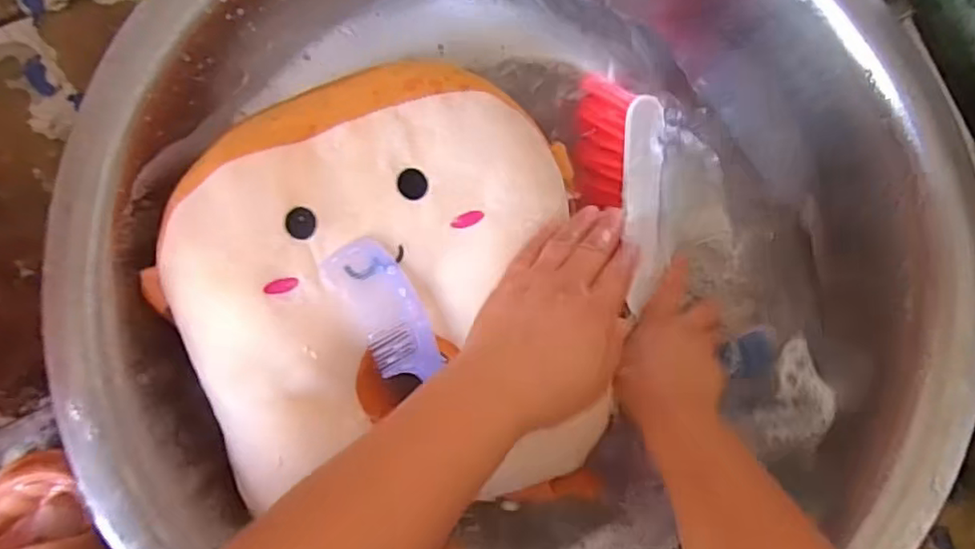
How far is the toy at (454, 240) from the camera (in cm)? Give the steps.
Edges: (164, 208), (570, 205)
Real size ≈ 26.5 cm
Apparent size = √((570 - 164)² + (208 - 205)²) = 406 px
Focal length ≈ 630 px
Distance = focal length · real size / apparent size = 630 · 26.5 / 406 = 41.1 cm
